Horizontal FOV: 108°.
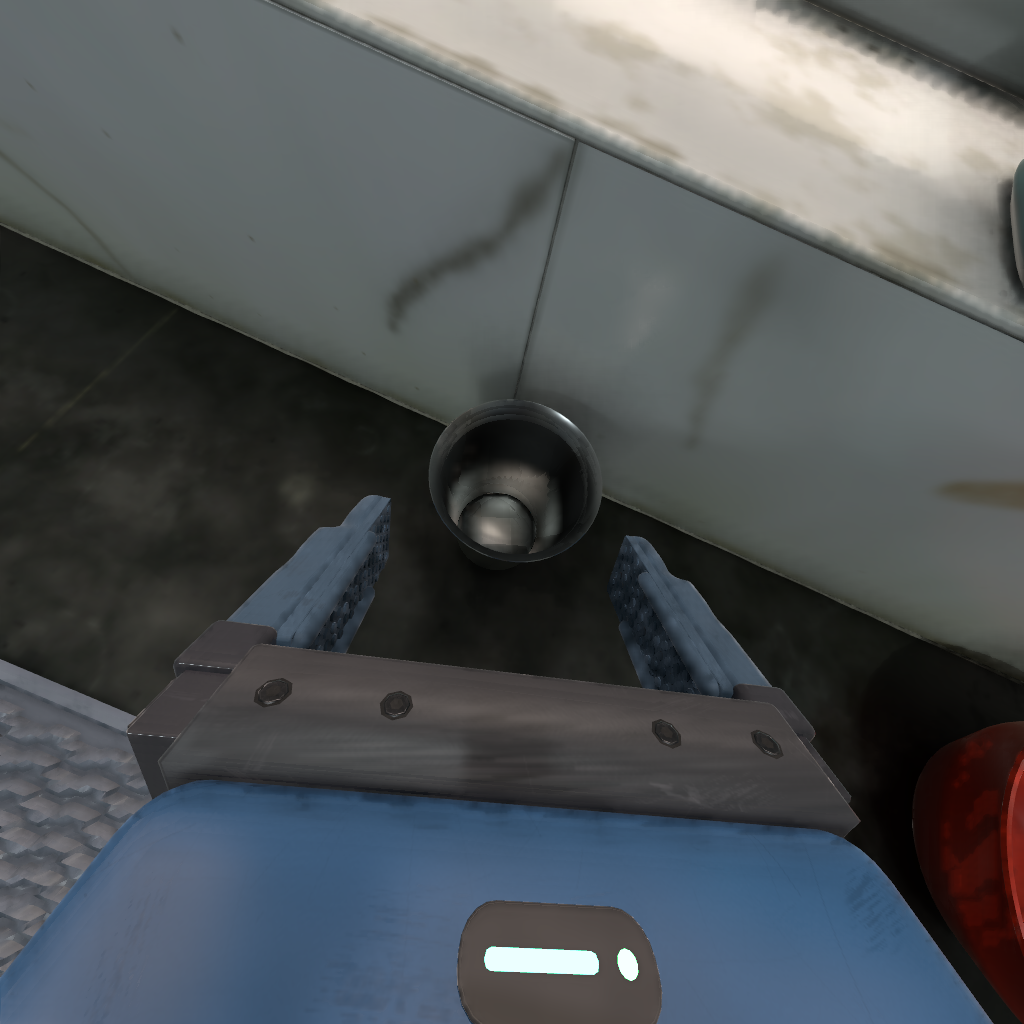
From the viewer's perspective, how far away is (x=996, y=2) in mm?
120

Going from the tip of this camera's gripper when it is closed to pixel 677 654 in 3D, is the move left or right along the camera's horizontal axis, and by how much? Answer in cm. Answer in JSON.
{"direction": "right", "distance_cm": 4.9}

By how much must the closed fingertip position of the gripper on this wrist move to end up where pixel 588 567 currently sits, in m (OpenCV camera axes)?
(0.055, 0.024, 0.096)

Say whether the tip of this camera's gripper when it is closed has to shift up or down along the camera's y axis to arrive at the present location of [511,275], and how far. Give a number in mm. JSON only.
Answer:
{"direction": "up", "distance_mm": 106}

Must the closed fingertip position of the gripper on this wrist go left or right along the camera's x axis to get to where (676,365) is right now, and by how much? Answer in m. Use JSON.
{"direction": "right", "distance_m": 0.069}

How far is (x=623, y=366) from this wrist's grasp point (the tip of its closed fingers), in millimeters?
93

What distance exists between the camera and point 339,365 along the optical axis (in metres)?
0.25

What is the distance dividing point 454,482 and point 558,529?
6.1cm

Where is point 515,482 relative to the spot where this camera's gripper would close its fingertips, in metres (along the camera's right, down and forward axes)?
(0.005, -0.033, 0.081)

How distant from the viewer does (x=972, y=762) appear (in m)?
0.20

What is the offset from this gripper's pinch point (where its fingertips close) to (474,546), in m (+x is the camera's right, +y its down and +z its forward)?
(-0.012, -0.001, -0.007)

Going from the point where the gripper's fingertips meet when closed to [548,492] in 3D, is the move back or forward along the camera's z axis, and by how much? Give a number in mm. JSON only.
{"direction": "forward", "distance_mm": 61}

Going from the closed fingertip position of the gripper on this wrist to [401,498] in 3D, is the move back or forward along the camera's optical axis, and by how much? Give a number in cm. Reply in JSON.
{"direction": "forward", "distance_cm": 9.3}

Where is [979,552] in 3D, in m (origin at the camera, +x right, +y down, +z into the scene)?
(0.220, 0.019, 0.172)

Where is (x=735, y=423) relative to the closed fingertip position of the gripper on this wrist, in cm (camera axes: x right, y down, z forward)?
(10.1, -5.3, 0.9)

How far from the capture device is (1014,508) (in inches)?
5.66

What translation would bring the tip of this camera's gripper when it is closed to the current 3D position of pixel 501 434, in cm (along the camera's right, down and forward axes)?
(-0.3, -5.4, 3.3)

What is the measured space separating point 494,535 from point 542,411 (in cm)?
10.2

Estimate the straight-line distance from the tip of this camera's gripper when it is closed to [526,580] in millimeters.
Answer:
94

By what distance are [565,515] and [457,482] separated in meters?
0.06
